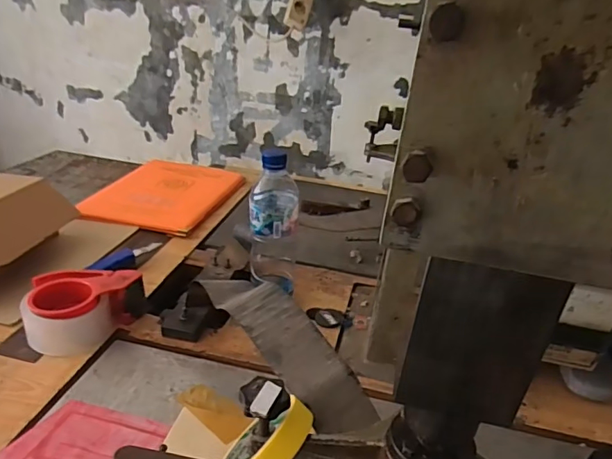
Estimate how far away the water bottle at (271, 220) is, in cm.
68.7
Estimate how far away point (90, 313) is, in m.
0.606
